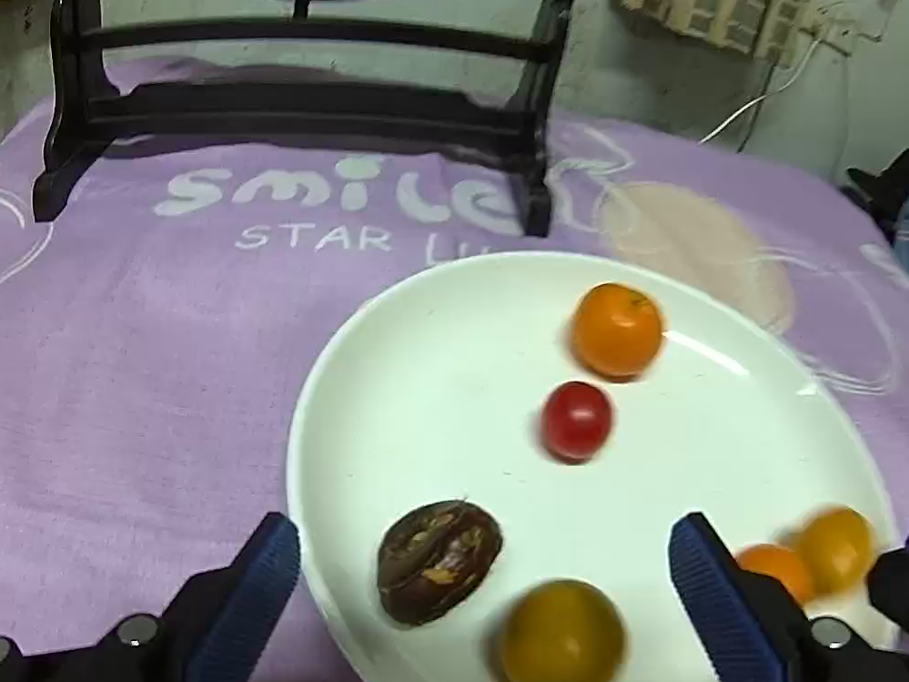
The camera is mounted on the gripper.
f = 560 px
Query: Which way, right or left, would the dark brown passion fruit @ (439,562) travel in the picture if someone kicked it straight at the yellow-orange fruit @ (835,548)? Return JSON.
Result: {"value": "right"}
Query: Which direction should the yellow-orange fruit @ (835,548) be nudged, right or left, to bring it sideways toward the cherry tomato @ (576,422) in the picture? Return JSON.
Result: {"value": "left"}
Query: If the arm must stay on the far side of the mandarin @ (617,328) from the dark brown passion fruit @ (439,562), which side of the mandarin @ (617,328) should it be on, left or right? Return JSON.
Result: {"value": "right"}
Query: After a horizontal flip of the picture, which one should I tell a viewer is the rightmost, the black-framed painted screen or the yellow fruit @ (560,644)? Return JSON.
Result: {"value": "the black-framed painted screen"}
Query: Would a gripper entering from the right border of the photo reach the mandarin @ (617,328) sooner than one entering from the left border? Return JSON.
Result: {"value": "yes"}
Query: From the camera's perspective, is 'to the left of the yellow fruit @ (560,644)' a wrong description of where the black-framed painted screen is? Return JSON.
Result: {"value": "no"}
